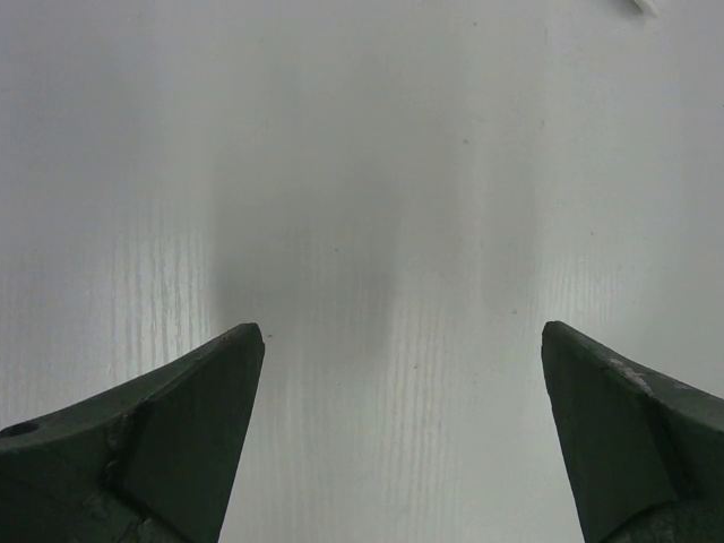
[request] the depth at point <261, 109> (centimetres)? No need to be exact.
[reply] Approx. 21 centimetres.
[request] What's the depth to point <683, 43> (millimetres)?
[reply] Approx. 252 millimetres.
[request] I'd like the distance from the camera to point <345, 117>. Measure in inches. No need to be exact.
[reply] Approx. 9 inches.
